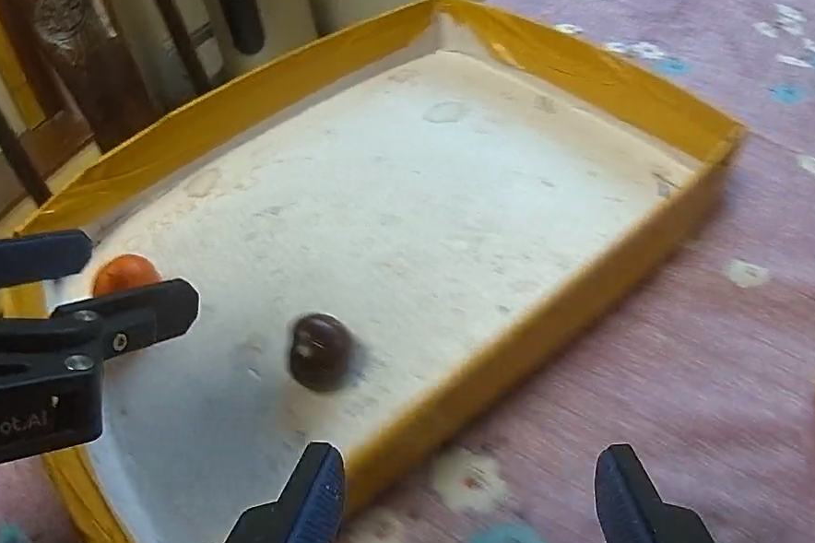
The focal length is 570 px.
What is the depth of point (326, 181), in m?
0.284
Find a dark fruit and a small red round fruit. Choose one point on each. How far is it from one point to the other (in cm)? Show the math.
Dark fruit: at (321, 348), depth ≈ 19.8 cm
Small red round fruit: at (126, 273), depth ≈ 21.6 cm
Gap in the image plane ≈ 10.0 cm
Depth gap = 21.6 − 19.8 = 1.8 cm
Distance = √(gap in the image plane² + depth gap²) = √(10.0² + 1.8²) = 10.2 cm
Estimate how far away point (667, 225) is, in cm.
21.4
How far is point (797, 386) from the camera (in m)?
0.191
